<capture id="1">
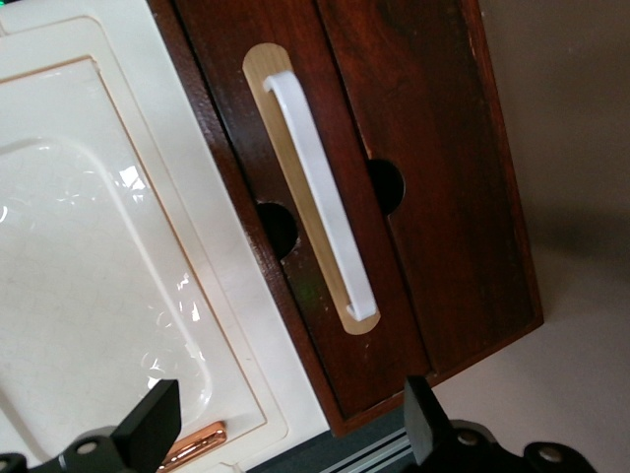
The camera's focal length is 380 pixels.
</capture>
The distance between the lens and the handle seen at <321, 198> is 0.23m.
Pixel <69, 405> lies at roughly 0.25m from the camera.
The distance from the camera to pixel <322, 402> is 0.29m.
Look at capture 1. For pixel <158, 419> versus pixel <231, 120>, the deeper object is pixel <231, 120>.
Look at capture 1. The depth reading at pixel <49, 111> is 0.21m.
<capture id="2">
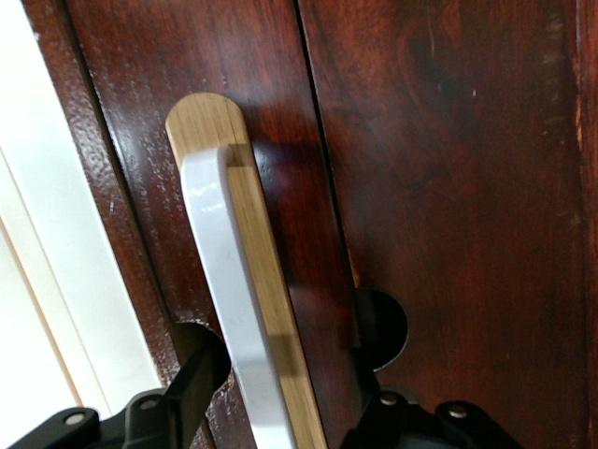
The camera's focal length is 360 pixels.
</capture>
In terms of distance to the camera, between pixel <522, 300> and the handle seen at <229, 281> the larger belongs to pixel <522, 300>.
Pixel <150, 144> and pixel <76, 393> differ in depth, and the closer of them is pixel <150, 144>.
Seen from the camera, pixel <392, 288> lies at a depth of 0.16m.
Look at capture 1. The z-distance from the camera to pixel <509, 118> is 0.28m.
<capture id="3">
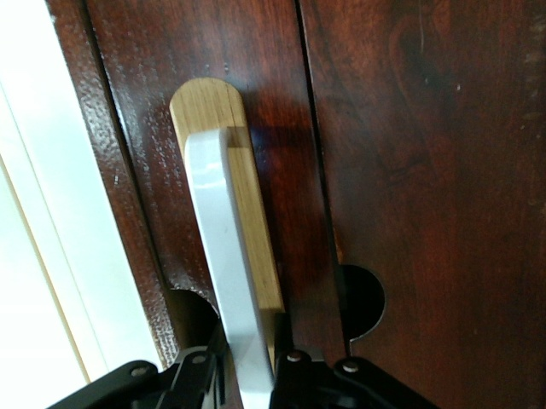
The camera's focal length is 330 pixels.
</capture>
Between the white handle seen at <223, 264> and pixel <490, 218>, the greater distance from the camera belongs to pixel <490, 218>.
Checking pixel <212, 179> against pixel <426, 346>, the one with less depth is pixel <212, 179>.
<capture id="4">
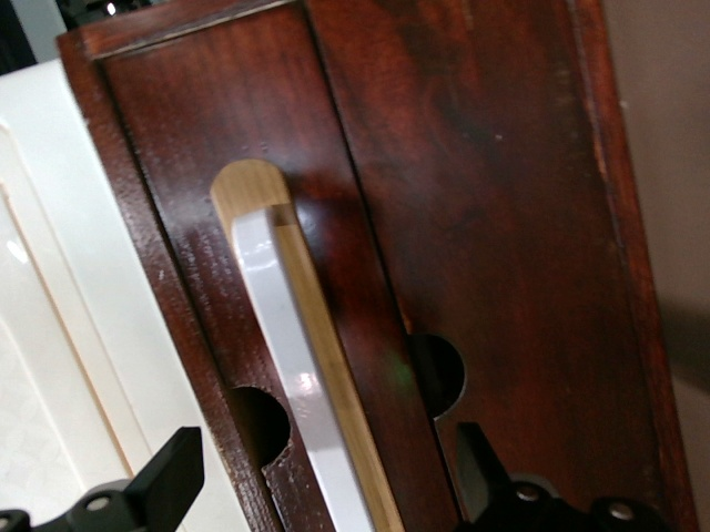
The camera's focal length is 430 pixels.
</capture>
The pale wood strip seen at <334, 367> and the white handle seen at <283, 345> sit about 0.04m from each other.
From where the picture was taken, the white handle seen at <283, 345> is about 0.15m away.
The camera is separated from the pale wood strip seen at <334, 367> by 0.18m.
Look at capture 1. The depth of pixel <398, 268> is 0.29m.
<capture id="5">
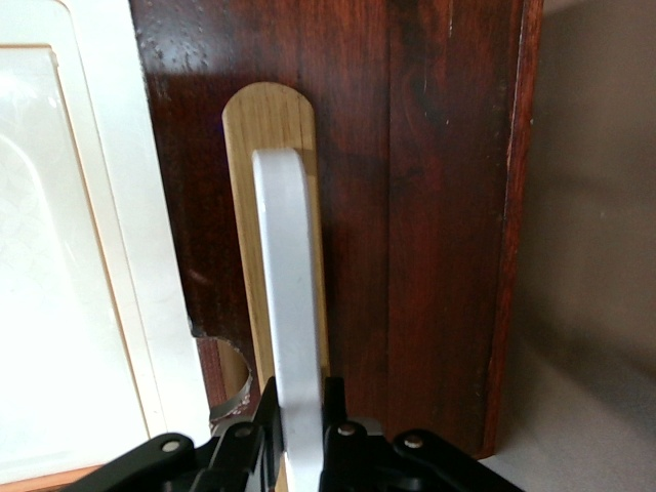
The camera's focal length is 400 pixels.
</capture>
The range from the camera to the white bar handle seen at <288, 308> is 0.12m.
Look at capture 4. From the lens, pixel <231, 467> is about 0.19m away.
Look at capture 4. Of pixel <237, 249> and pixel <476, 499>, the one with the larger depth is pixel <237, 249>.
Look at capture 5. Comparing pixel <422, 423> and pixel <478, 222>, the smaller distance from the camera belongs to pixel <478, 222>.
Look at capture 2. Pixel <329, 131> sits 0.14m from the camera.
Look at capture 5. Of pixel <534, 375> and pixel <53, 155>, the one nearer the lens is pixel <53, 155>.
